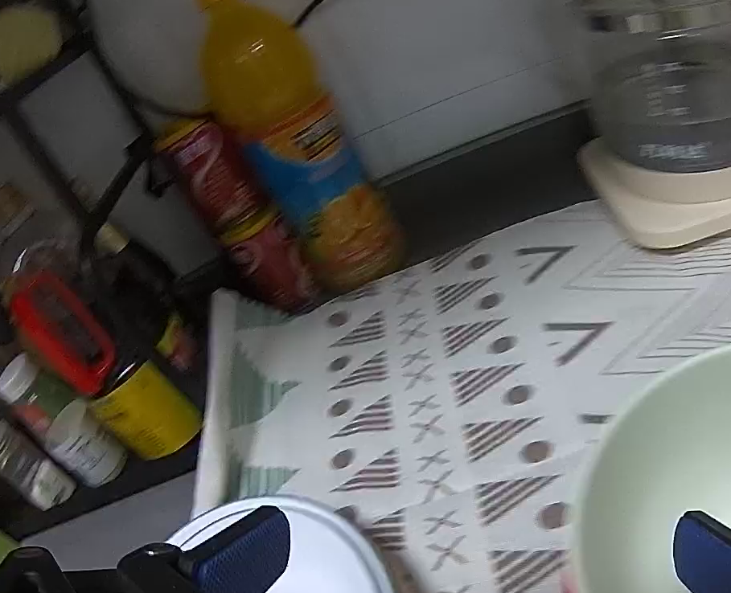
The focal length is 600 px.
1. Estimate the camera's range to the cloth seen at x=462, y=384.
38.2 centimetres
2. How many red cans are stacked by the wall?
There are two red cans, one on top of the other.
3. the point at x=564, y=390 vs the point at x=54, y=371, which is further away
the point at x=54, y=371
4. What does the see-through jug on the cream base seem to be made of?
Clear glass or plastic
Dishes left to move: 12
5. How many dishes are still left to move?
There are 12 dishes left to move.
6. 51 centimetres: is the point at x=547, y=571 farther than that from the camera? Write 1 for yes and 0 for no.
0
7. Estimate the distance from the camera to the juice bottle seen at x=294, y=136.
42.7 centimetres
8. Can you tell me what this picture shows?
A tilted view of a counter with a patterned cloth, a pale green bowl, a white round dish, drinks by the wall, a clear jug on a cream base and a dark rack of bottles and jars, with dark blue gripper tips at the bottom edge.
